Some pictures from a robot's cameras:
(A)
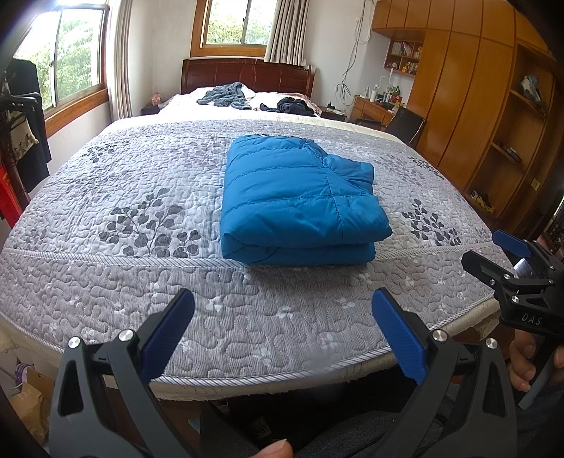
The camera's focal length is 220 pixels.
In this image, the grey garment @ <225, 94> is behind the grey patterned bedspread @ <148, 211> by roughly one hundred eighty centimetres.
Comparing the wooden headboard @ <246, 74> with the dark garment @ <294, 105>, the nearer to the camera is the dark garment.
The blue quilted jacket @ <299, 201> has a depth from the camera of twenty-four centimetres.
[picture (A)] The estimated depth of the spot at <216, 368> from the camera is seventeen centimetres.
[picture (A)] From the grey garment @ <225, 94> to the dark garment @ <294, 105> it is one hundred sixty-one centimetres.
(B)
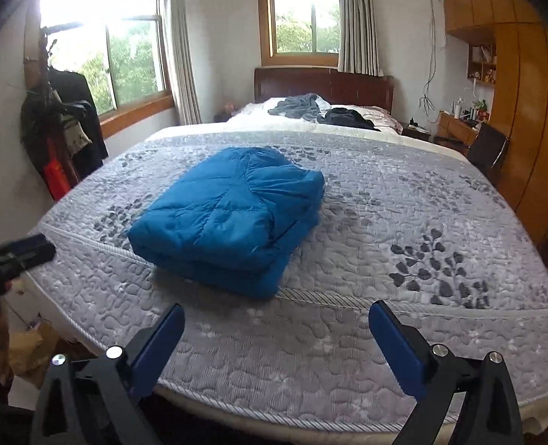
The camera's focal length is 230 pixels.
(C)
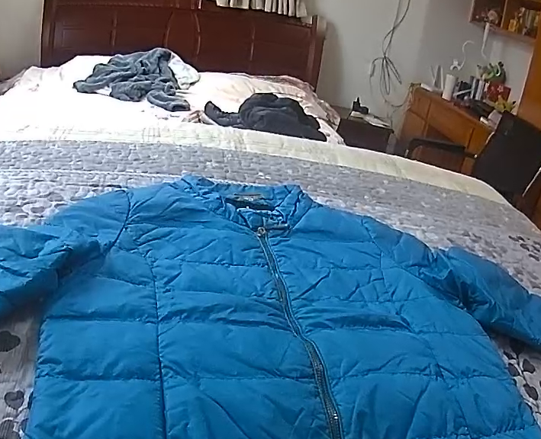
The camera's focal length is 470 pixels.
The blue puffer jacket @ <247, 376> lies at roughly thirty-five centimetres from the camera.
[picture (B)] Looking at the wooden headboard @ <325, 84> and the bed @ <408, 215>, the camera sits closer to the bed.
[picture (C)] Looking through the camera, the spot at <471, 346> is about forty-seven centimetres away.
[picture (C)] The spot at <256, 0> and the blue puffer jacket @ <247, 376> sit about three hundred one centimetres from each other.
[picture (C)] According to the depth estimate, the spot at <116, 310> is thirty-nine centimetres from the camera.
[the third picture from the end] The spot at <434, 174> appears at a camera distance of seventy-one centimetres.
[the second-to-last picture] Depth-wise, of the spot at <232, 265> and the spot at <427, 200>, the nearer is the spot at <232, 265>.
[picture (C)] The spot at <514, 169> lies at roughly two hundred seven centimetres from the camera.
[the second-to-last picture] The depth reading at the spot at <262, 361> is twenty-one centimetres.
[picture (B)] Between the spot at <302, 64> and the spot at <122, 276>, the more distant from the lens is the spot at <302, 64>.
